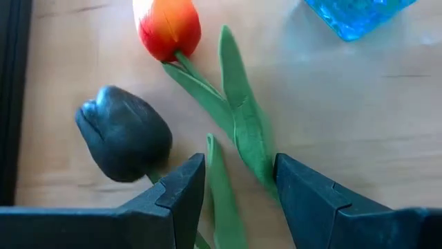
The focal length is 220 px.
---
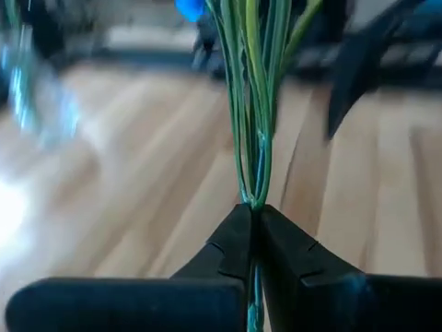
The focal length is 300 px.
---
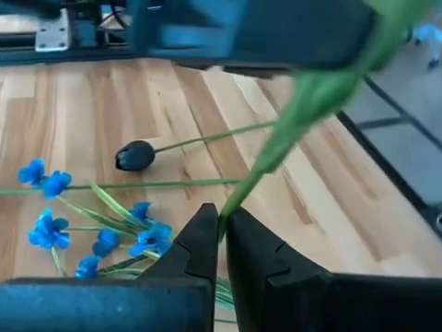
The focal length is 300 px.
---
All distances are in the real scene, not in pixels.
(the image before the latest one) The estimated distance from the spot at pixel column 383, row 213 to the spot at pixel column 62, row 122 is 41.2cm.
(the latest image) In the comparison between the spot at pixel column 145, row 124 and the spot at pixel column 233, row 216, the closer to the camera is the spot at pixel column 233, row 216.
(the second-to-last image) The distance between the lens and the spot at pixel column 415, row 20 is 19.4cm.
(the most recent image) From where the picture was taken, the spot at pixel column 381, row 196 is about 38.3cm away.
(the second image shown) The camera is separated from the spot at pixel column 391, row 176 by 31.5cm.
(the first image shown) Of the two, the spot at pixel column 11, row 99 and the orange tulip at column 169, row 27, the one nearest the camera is the orange tulip at column 169, row 27.
